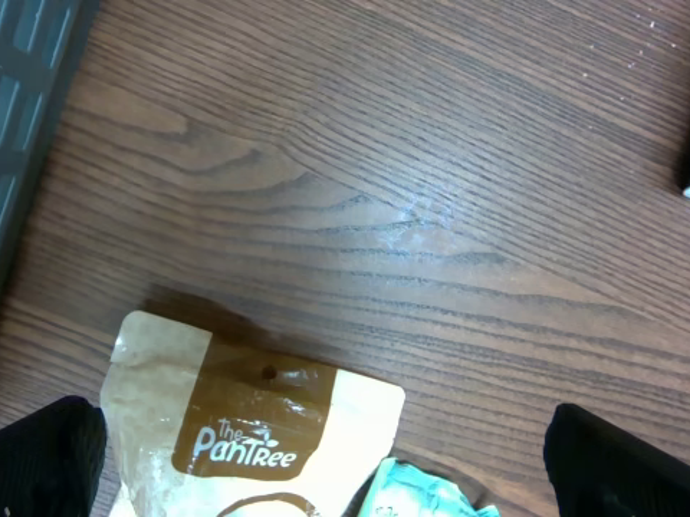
Up or down in image to aim the gripper at the Pantree pouch at (x=252, y=430): down
side offset from the gripper to the Pantree pouch at (x=252, y=430) (millimeters): left 32
TCP to the Pantree pouch at (x=252, y=430) along tool axis (millimeters): 97
